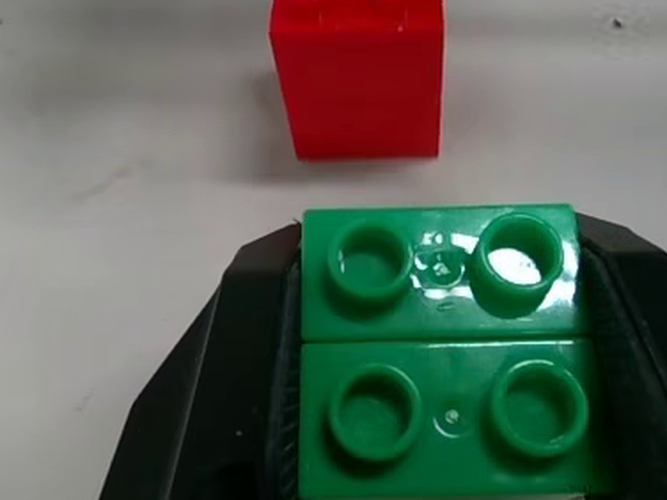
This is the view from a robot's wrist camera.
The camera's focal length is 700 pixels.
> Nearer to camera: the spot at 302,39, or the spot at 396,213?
spot at 396,213
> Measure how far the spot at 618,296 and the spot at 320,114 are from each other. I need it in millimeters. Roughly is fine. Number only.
77
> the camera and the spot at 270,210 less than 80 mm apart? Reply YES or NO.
NO
